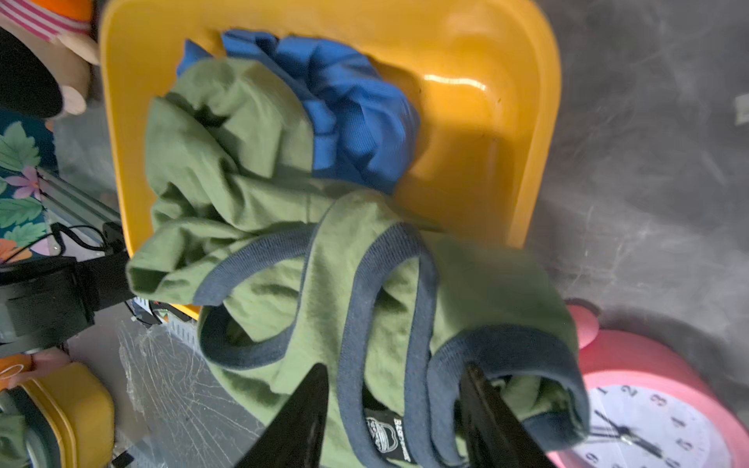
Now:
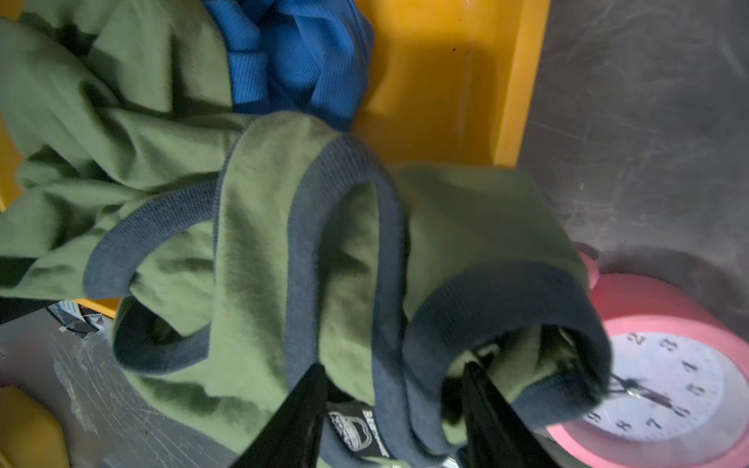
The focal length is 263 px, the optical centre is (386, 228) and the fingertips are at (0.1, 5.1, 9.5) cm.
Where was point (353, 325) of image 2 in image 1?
[392, 351]
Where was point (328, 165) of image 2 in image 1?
[391, 243]
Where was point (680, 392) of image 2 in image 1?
[670, 444]
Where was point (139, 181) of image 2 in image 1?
[245, 225]
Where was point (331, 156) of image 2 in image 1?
[393, 238]
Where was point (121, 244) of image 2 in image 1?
[229, 270]
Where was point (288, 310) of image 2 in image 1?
[345, 333]
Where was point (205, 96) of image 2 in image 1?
[293, 164]
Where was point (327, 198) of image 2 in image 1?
[388, 266]
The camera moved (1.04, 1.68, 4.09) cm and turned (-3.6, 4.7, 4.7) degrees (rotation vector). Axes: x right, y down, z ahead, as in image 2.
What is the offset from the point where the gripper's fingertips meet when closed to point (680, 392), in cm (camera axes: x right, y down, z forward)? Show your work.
In image 1: (670, 444)
Lens distortion: small
Without the rotation = (670, 444) rotated by (3.6, -4.7, -4.7) degrees = (630, 383)
Shift in x = 630 − 680 = -50 px
Pixels from centre = 630 − 386 = 244 px
Depth = (focal length × move right − pixels from centre × move ahead) / shift = (263 × 1.04 − 244 × 4.09) / (-50) = (273.52 − 997.96) / (-50) = -724.44 / (-50) = 14.5 cm
Right of the camera ≈ 16.3 cm
Down from the camera ≈ 8.5 cm
From the fingertips = (right, down, depth) − fingertips = (16.3, 8.5, 14.5) − (0.1, 5.1, 9.5) = (16.2, 3.4, 5.0) cm
Between the fingers? no
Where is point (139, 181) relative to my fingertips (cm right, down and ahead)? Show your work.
In image 1: (245, 225)
Lens distortion: small
Without the rotation = (245, 225) rotated by (3.6, -4.7, -4.7) degrees = (215, 221)
Shift in x = 215 − 139 = 76 px
Pixels from centre = 215 − 386 = -171 px
Depth = (focal length × move right − pixels from centre × move ahead) / shift = (263 × 1.04 − (-171) × 4.09) / 76 = (273.52 − (-699.39)) / 76 = 972.91 / 76 = 12.8 cm
Right of the camera ≈ -12.1 cm
Down from the camera ≈ -2.1 cm
From the fingertips = (right, down, depth) − fingertips = (-12.1, -2.1, 12.8) − (0.1, 5.1, 9.5) = (-12.2, -7.2, 3.3) cm
Between the fingers? no
